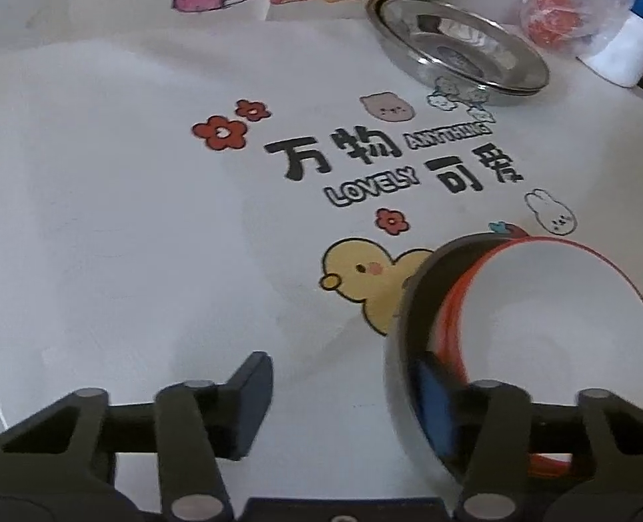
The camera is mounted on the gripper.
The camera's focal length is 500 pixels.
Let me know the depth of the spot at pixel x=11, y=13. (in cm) Roughly 25.2 cm from the viewpoint.
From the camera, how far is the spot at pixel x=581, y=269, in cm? Somewhere near 17.4 cm.
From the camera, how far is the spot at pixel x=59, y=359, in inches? Estimated at 6.8 in.
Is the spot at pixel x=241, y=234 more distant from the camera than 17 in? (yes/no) no
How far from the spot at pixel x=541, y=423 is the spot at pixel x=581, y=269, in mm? About 105 mm.
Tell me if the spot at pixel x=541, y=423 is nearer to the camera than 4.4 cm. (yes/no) no
